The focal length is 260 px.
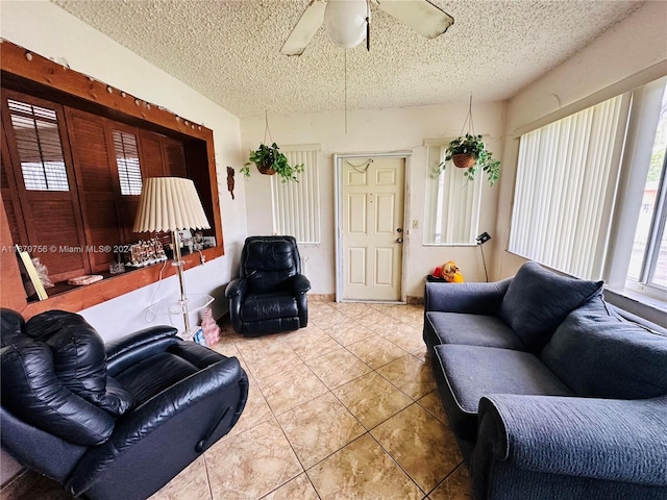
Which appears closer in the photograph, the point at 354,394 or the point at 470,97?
the point at 354,394

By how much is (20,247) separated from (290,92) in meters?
2.33

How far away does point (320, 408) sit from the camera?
1688 millimetres

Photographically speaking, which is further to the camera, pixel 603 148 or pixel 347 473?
pixel 603 148

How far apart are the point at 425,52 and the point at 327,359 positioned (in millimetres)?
2545

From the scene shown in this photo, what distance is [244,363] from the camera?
2.21 meters

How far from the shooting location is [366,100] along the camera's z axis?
2.81 meters

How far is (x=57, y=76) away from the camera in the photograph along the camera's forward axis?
4.58 ft

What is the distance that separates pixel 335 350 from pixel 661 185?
241 cm

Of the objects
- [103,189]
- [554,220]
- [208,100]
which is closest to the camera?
[103,189]

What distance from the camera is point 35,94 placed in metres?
1.43

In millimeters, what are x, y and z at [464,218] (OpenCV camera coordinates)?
(1593, -387, 3119)

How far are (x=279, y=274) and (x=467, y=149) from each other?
2448mm

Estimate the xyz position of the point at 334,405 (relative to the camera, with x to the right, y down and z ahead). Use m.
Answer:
(0.00, 1.04, 1.71)

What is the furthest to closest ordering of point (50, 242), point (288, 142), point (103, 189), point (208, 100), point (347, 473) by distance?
point (288, 142) > point (208, 100) > point (103, 189) > point (50, 242) > point (347, 473)

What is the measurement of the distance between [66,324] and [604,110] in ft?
10.4

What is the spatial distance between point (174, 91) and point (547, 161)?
3.33m

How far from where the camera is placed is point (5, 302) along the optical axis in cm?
119

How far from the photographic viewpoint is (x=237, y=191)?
3.27 m

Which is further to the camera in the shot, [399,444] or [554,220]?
[554,220]

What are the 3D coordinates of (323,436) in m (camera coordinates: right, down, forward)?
(-0.06, 1.09, 1.49)

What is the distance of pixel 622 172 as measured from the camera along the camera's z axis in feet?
5.25

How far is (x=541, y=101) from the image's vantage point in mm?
2287
